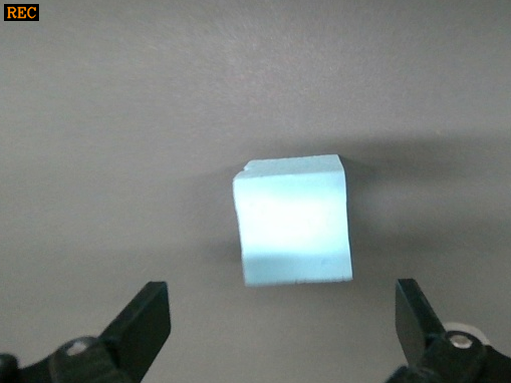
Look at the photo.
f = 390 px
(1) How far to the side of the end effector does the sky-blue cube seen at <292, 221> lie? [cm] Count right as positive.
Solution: 0.2
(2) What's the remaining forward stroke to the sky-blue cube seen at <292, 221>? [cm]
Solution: 4.0
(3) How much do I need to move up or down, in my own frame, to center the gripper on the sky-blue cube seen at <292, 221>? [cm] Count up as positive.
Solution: 2.7
